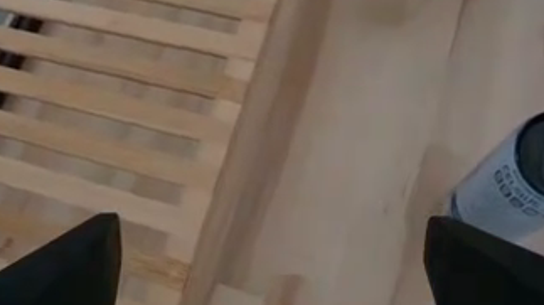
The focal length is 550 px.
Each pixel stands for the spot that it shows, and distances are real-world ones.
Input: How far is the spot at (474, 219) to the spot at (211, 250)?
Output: I get 204 mm.
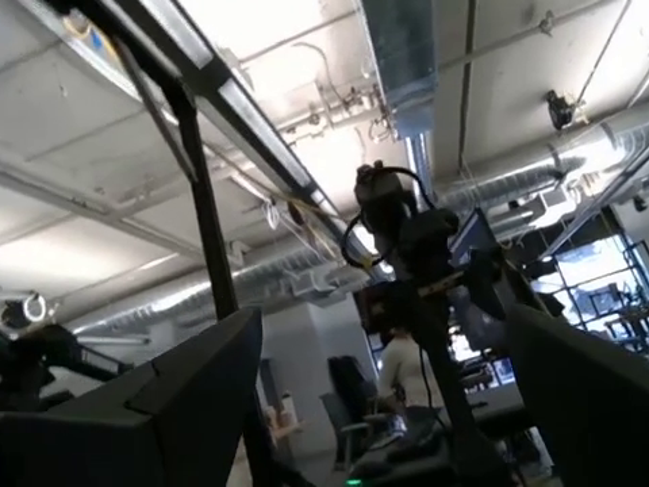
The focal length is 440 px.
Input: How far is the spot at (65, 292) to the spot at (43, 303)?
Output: I get 257 mm.
